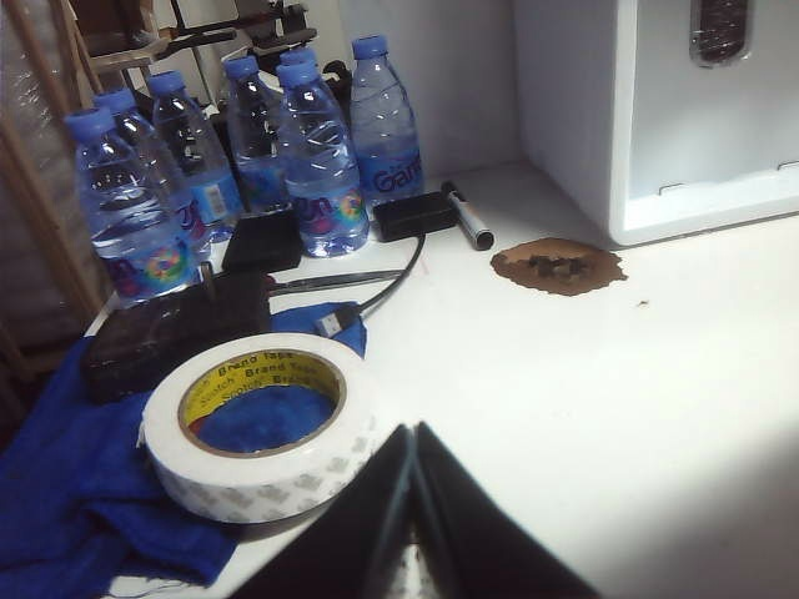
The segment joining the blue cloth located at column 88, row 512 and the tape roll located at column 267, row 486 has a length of 0.103m.
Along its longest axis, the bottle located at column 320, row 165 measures 0.161m.
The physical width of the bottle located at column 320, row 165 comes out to 0.060m.
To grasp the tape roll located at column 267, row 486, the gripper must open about 0.110m.
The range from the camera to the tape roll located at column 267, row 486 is 0.253m.
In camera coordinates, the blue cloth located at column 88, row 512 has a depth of 0.283m.
